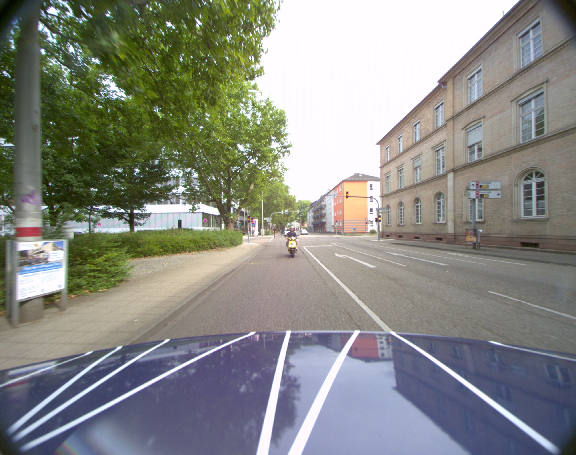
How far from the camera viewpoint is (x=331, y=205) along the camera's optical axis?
195 ft

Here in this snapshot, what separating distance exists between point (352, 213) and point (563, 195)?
35736 mm

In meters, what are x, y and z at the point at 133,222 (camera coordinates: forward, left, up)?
(22.00, 16.97, 0.75)

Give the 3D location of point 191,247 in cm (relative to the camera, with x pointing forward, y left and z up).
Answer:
(1299, 626, -114)

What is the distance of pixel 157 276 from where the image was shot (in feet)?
23.6

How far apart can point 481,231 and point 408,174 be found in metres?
10.7

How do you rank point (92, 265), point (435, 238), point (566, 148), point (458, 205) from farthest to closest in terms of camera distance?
1. point (435, 238)
2. point (458, 205)
3. point (566, 148)
4. point (92, 265)

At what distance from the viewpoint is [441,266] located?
8138 mm

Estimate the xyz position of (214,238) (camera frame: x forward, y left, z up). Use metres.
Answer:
(15.26, 5.65, -0.66)

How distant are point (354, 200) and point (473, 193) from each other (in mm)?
33530

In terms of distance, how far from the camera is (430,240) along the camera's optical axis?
18991 mm

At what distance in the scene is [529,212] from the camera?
11599 millimetres

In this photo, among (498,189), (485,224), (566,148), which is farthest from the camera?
(485,224)

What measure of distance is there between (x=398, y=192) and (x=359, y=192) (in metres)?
21.5

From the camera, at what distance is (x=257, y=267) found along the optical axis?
8.88 m

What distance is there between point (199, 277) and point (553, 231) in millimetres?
16558

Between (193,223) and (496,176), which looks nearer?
(496,176)

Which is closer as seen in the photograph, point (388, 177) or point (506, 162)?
point (506, 162)

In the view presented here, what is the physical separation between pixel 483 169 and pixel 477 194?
116 inches

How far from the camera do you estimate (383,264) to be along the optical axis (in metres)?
8.97

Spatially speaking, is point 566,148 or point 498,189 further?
point 498,189

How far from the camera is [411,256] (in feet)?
36.4

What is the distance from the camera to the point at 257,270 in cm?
835
